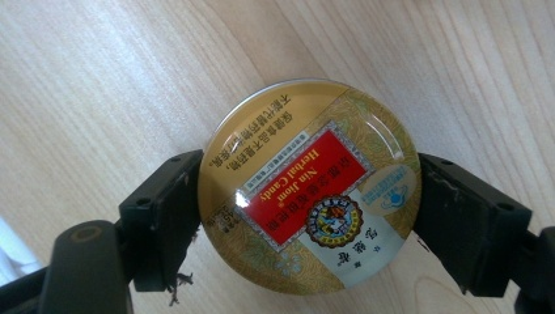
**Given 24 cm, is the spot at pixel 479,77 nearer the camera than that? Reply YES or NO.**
YES

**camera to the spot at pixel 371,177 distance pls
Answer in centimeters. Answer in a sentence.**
Relative to the camera, the spot at pixel 371,177 sits at a depth of 8.0 cm.

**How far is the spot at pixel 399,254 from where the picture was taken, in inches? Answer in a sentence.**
Along the camera's viewing axis, the spot at pixel 399,254 is 4.7 in out.

